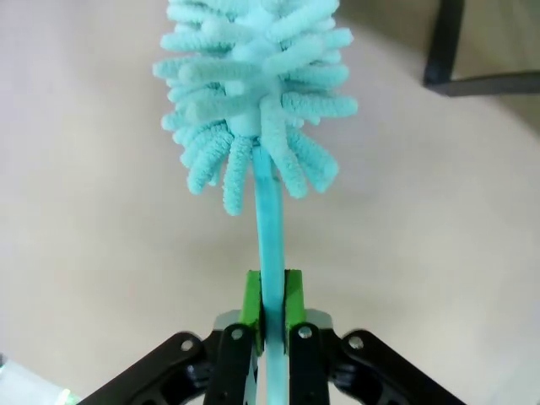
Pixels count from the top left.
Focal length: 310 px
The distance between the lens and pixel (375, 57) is 178 mm.
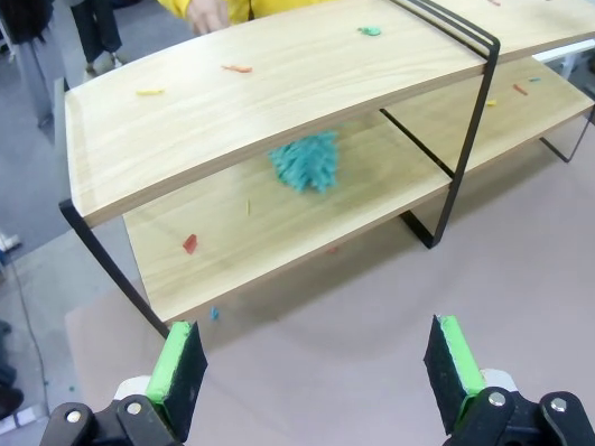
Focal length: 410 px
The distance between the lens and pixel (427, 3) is 399 mm.
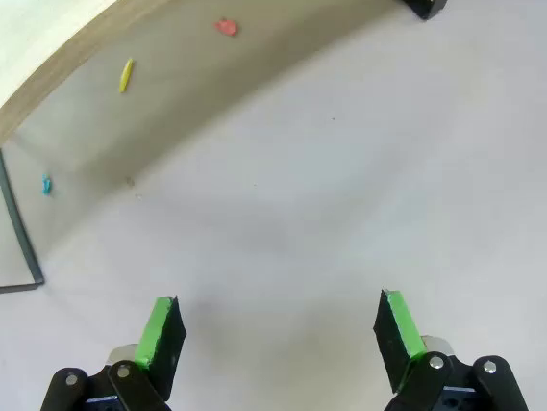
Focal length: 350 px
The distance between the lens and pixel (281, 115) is 246 mm.
